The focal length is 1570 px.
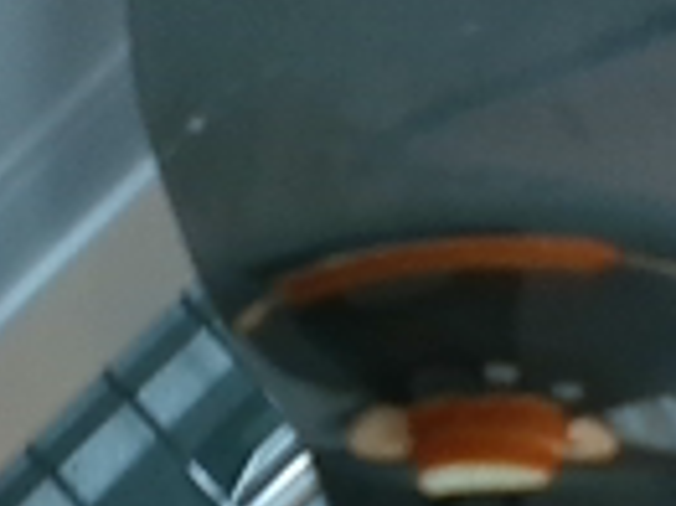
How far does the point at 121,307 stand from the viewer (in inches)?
6.36

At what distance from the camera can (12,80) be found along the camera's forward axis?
0.152 meters

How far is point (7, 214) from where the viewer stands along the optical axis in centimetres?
15.2

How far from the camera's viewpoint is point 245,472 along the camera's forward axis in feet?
0.952

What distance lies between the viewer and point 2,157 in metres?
0.152

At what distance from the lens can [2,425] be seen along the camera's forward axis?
0.532 feet

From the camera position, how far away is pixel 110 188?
0.500 ft

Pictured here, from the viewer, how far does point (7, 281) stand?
0.500 feet

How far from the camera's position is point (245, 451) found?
290mm
